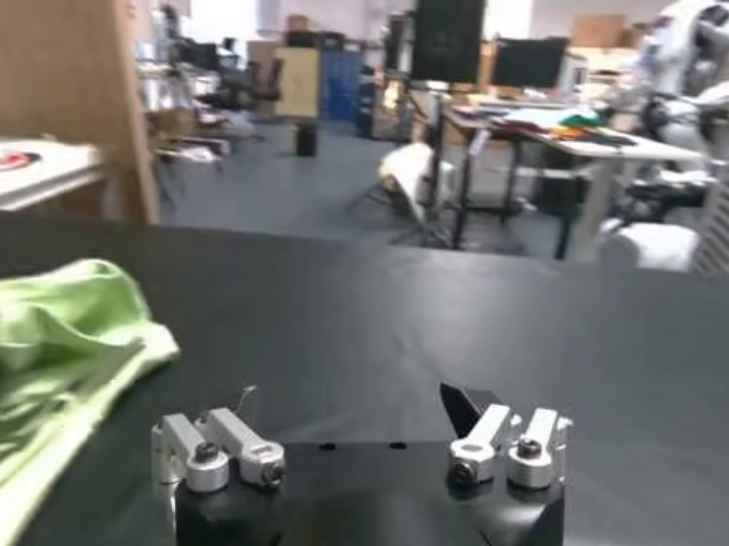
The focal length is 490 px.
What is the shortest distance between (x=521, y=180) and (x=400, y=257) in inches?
139.86

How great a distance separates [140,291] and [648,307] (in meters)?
0.524

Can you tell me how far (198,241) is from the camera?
0.621 m

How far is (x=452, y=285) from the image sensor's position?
0.545 metres

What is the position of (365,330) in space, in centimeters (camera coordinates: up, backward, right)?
(-5.3, -45.0, 0.0)

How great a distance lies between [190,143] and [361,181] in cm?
199.6

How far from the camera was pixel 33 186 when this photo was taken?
3.023ft

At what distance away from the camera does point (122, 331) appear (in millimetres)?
344

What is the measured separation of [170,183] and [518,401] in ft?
13.560

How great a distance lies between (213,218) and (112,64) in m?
1.909

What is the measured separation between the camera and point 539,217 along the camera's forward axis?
3623 millimetres

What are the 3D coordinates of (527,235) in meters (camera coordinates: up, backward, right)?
(0.243, -3.253, 1.047)

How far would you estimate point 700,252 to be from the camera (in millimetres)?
1300

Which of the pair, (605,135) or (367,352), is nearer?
(367,352)

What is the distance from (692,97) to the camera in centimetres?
242.3

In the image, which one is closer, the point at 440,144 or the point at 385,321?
the point at 385,321

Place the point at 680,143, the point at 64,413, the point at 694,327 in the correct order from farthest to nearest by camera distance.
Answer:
1. the point at 680,143
2. the point at 694,327
3. the point at 64,413

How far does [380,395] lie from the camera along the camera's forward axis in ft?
1.200

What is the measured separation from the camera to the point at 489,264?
60.2cm

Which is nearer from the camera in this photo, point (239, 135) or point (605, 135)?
point (605, 135)

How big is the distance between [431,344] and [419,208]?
9.523 feet

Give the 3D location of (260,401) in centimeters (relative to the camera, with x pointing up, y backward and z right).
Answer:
(-9.3, -35.0, -7.6)

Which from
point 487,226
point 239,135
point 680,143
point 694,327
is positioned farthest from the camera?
point 239,135
